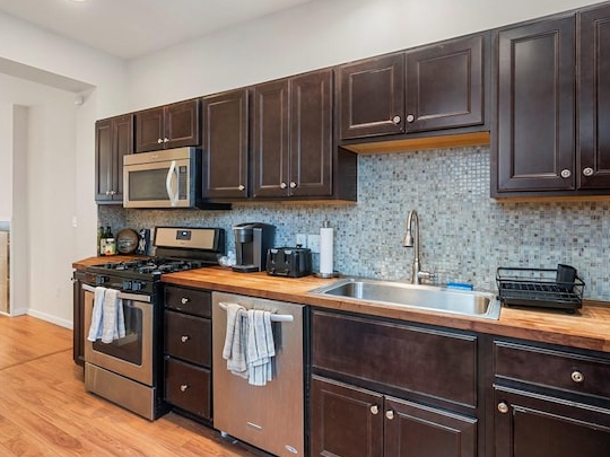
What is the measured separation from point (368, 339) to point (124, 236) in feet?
9.20

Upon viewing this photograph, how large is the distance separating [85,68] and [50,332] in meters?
2.98

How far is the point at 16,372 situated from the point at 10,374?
0.12ft

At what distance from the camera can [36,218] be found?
15.5ft

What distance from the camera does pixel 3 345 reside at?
3781 mm

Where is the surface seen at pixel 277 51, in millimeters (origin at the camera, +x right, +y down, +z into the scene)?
(-212, -1361, 2736)

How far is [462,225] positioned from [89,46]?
3.58m

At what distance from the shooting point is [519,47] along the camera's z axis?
1589 mm

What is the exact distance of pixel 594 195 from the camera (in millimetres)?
1515

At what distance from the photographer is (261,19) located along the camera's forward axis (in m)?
2.81

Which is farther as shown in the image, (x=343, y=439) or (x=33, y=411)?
(x=33, y=411)

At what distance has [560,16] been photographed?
59.5 inches

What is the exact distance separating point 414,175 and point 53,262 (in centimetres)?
449

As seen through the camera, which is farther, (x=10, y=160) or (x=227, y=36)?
(x=10, y=160)

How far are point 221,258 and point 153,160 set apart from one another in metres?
0.99

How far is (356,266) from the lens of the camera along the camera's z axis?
239 centimetres

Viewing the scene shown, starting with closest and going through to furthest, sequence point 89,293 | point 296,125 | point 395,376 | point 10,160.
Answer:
1. point 395,376
2. point 296,125
3. point 89,293
4. point 10,160

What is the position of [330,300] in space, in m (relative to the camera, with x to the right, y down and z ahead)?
(0.13, 0.35, 1.76)

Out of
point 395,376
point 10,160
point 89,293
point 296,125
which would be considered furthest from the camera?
point 10,160

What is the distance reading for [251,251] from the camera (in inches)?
102

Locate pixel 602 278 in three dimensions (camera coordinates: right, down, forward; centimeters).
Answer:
(144, 24, 171)

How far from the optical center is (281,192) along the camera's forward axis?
233 centimetres

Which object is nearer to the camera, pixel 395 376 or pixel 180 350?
pixel 395 376
